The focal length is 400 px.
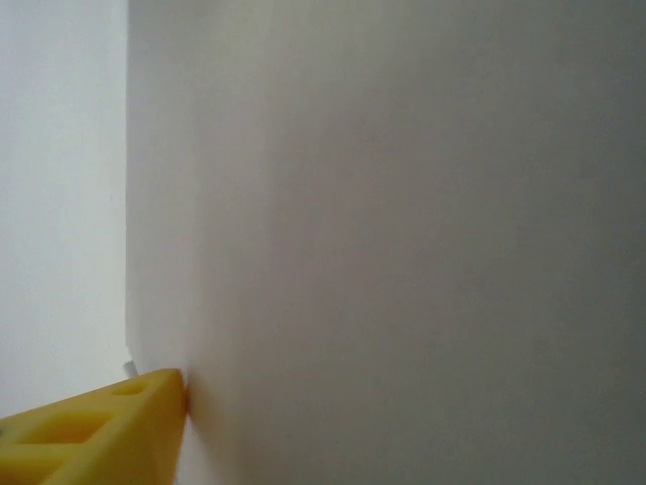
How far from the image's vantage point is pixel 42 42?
0.242m

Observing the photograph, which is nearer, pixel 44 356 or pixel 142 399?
pixel 142 399

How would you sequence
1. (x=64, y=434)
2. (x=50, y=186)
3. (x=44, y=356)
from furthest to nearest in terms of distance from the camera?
(x=44, y=356)
(x=50, y=186)
(x=64, y=434)

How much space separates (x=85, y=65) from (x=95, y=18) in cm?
2.6

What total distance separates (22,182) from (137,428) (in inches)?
11.67

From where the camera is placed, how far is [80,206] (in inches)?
10.08

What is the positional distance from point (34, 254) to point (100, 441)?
0.302 meters

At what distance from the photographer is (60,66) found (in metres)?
0.238

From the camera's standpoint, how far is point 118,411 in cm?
6.9

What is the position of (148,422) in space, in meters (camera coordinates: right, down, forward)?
(-0.032, 0.034, 0.073)

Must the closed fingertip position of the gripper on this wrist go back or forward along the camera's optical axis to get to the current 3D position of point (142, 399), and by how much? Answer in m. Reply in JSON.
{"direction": "back", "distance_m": 0.019}

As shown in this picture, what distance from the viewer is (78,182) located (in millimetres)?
251

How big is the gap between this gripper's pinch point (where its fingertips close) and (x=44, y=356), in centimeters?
33.3

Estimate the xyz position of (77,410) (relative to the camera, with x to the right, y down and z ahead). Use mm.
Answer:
(-44, 30, 71)

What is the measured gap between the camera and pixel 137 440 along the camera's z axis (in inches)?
2.72

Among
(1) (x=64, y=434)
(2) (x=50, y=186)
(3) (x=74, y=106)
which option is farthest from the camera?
(2) (x=50, y=186)

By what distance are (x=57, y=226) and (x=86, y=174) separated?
0.195 ft

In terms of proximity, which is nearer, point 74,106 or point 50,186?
point 74,106

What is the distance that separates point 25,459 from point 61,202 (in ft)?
0.834

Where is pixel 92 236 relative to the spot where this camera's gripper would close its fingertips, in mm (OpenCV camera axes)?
(-149, -38, 162)

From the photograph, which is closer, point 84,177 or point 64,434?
point 64,434

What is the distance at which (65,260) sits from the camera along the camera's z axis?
27.9cm

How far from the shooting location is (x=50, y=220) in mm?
279

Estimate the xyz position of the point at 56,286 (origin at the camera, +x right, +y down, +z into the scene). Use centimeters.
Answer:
(-19.7, 3.3, 29.3)

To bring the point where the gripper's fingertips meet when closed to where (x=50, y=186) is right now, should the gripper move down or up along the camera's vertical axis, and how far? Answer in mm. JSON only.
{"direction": "up", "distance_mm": 73}

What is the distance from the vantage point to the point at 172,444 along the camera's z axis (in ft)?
0.277
